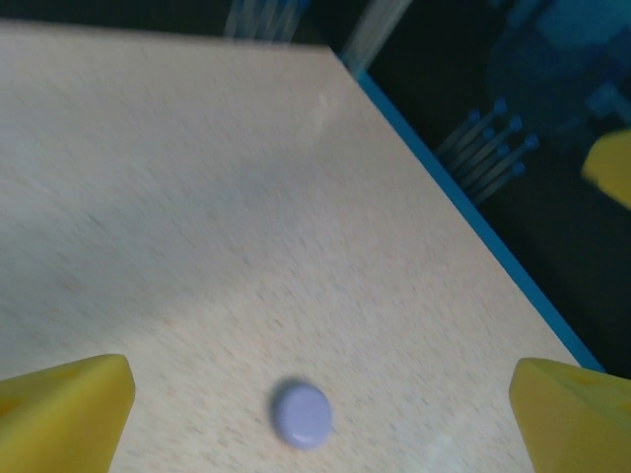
<question>What's the depth to point (602,229)? (Unit: mm) Answer in JSON.</question>
<answer>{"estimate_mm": 541}</answer>
<question>Which is further off, the small round purple case at (302,414) or point (92,27)? Answer in JSON.</question>
<answer>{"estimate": "point (92,27)"}</answer>
<question>From the camera's point of view, is point (527,405) or point (36,405) farther away? Answer in JSON.</question>
<answer>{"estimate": "point (527,405)"}</answer>
<question>Where along the depth axis is point (415,208), counting from the camera? (Unit: mm) Answer in JSON.</question>
<answer>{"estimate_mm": 568}</answer>
<question>Is point (458,350) nearer to the camera than point (598,293), or the other way round? Answer in JSON.</question>
<answer>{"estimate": "point (458,350)"}</answer>
<question>How far apart are point (415,208) and the small round purple case at (302,414) in real space, point to point? (Unit: mm) Answer in JSON.</question>
<answer>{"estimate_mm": 357}</answer>
